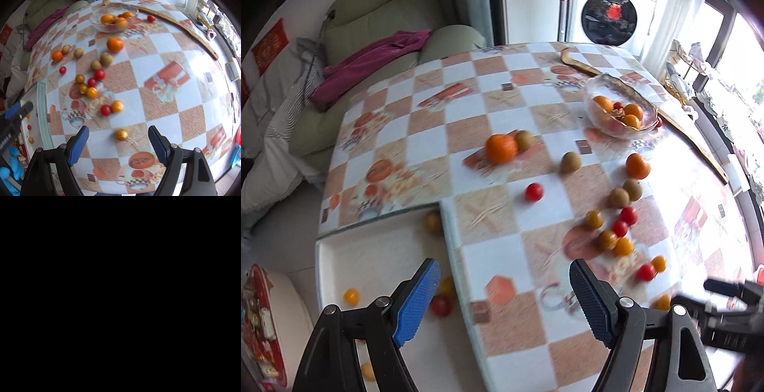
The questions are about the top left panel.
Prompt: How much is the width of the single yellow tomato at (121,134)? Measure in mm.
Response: 25 mm.

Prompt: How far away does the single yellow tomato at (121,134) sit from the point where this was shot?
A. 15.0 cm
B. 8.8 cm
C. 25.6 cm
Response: A

